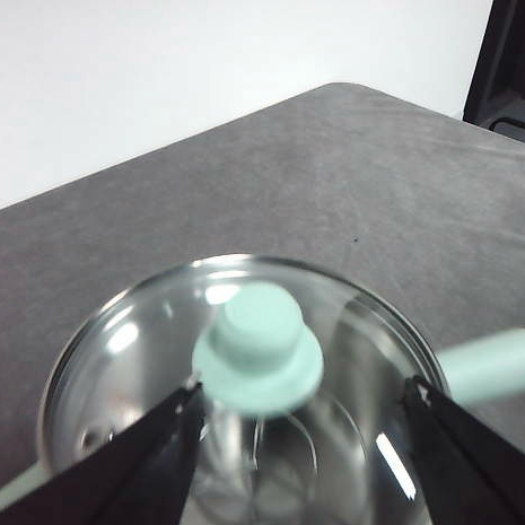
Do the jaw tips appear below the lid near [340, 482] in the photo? No.
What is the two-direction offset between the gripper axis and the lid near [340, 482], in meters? 0.013m to the right / 0.077m down.
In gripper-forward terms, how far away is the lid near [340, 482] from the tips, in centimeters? Roughly 5.4cm.
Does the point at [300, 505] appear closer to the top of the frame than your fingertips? No.
